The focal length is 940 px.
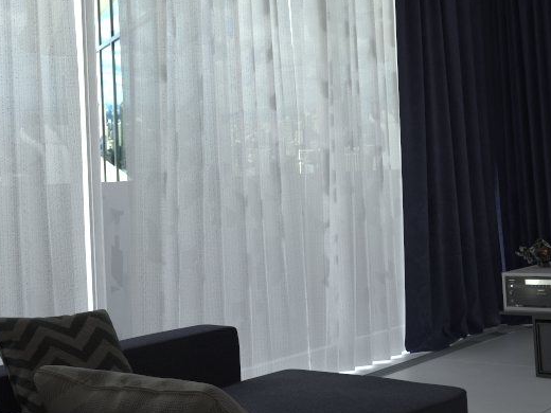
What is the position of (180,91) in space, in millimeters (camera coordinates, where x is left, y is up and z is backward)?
(424, 517, -4213)

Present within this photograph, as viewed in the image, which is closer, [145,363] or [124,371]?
[124,371]

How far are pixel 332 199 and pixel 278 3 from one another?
106 cm

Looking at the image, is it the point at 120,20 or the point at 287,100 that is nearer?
the point at 120,20

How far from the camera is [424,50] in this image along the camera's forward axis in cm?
565

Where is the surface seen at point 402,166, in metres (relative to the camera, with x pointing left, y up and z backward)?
(-0.74, 0.23, -5.42)

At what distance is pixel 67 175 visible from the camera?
12.4ft

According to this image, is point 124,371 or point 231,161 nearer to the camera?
point 124,371

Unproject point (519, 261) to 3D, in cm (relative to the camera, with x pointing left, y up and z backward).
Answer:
(-165, -37, -626)

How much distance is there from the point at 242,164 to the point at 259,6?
80 centimetres

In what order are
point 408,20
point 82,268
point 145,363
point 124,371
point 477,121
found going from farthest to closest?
1. point 477,121
2. point 408,20
3. point 82,268
4. point 145,363
5. point 124,371

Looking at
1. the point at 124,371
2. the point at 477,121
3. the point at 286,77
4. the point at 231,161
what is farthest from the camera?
the point at 477,121

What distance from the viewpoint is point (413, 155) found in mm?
5521

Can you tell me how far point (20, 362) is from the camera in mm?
2774

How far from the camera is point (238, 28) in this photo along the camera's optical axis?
14.4 feet

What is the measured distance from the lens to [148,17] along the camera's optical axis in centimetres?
403

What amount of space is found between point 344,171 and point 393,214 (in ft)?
1.67

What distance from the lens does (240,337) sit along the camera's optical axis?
14.5 ft

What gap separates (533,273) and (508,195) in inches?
65.3

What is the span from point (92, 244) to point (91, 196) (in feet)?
0.65

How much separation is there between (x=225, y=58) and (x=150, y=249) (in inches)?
38.9

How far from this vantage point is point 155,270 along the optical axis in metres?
4.02

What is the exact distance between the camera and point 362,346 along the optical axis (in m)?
5.12
